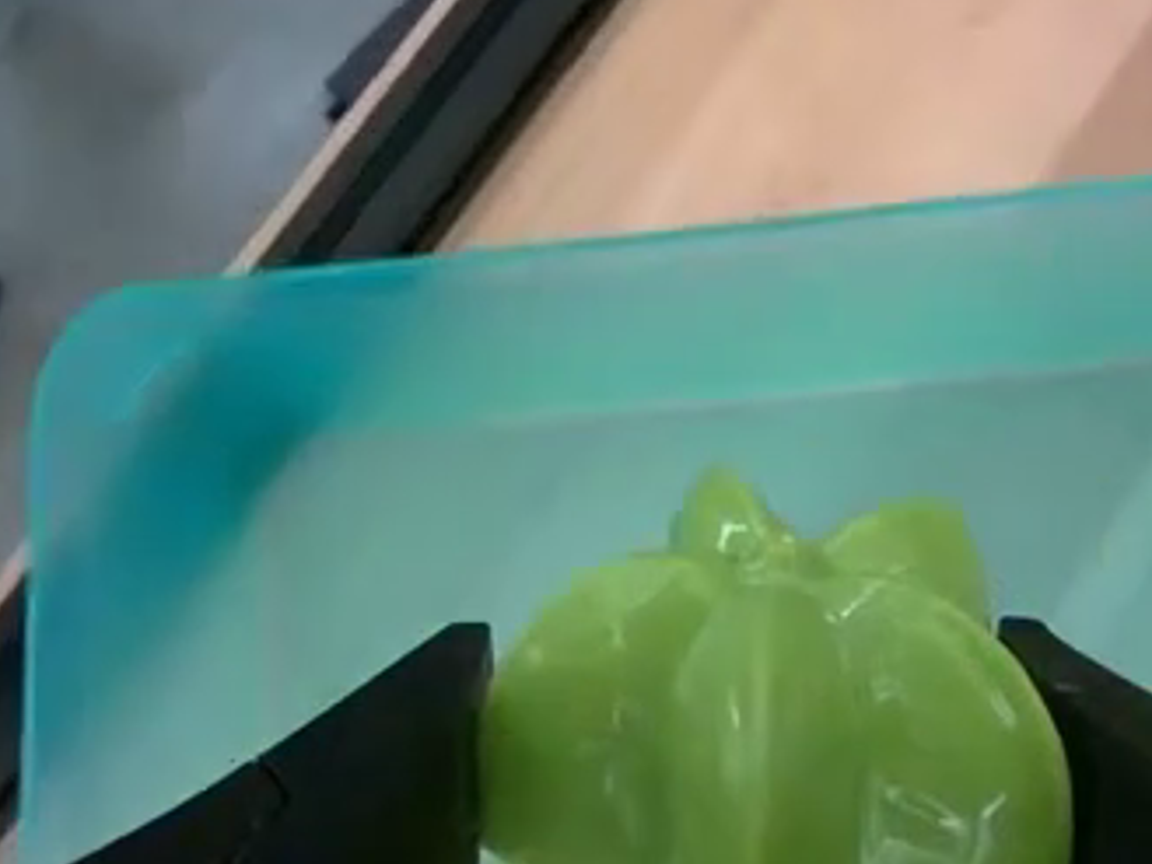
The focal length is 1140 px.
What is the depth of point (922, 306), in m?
0.199
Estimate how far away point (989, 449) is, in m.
0.217
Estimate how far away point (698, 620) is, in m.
0.087
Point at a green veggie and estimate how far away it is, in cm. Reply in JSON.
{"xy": [775, 785], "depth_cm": 7.7}
